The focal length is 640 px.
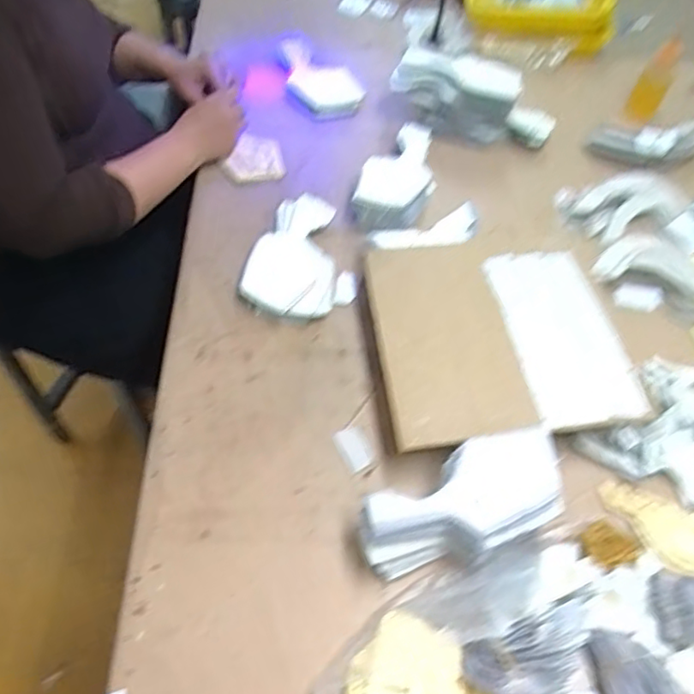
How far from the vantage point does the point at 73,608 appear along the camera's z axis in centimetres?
125.0

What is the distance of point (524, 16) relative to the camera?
1070mm

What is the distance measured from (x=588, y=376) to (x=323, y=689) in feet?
1.358

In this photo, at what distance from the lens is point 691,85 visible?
1.066m

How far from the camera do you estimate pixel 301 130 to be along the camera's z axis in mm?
956

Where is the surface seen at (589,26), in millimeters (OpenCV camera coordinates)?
(400, -530, 1050)

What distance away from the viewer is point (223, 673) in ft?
1.895

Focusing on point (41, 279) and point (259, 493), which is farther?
point (41, 279)

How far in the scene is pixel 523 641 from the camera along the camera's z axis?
0.537 meters

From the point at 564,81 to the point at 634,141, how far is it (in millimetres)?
209

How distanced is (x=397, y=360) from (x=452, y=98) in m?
0.442

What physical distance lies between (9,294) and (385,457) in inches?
22.47

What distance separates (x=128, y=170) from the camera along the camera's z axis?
0.817m

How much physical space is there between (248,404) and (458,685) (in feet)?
1.156

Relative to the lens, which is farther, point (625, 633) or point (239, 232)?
point (239, 232)

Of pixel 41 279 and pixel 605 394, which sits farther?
pixel 41 279

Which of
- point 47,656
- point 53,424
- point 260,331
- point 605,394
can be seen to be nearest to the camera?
point 605,394

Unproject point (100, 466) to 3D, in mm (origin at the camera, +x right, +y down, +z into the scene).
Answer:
(-530, 257, 1368)

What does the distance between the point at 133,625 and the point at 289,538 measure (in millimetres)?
163

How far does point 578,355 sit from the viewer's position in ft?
2.320

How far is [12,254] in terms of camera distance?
81.8 cm

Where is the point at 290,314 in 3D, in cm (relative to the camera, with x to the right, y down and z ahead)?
(-6.8, -3.9, 77.4)

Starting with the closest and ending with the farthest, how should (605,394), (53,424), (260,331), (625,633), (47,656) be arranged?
(625,633) < (605,394) < (260,331) < (47,656) < (53,424)
